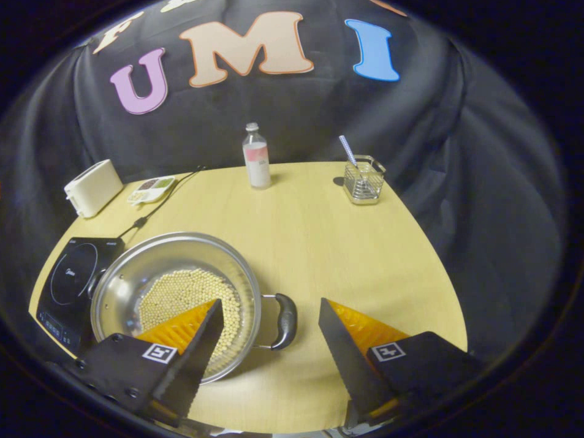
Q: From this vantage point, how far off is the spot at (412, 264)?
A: The camera is 31.4 centimeters from the spot at (412, 264).
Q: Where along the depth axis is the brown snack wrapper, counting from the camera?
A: I can't tell, because I don't see any brown snack wrapper.
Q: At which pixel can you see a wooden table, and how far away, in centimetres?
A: (333, 244), 36.4 centimeters
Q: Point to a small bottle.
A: (256, 157)
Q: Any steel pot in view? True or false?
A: true
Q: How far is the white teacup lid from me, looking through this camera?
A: This photo doesn't show any white teacup lid.
